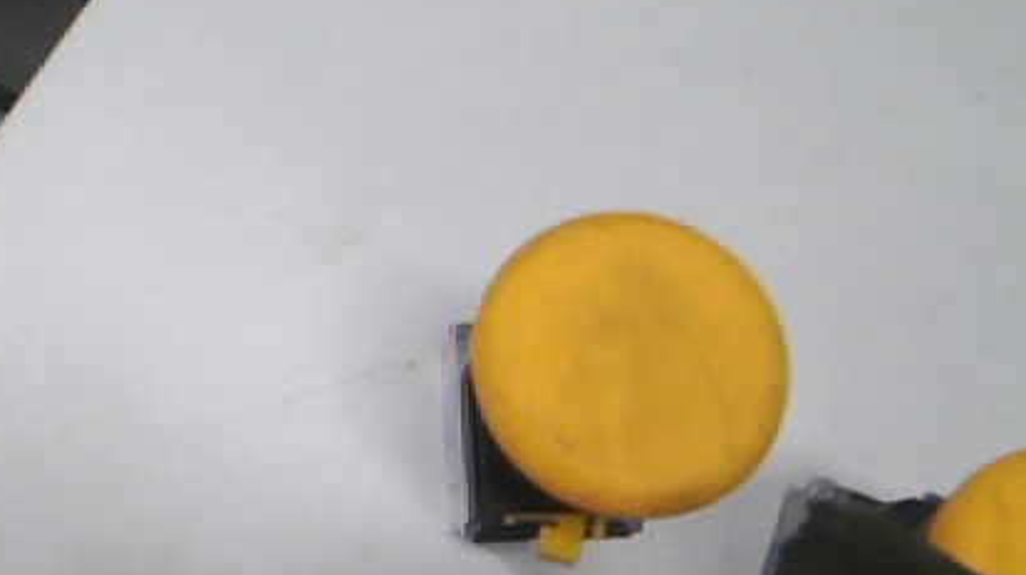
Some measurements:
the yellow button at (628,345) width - 38 millimeters.
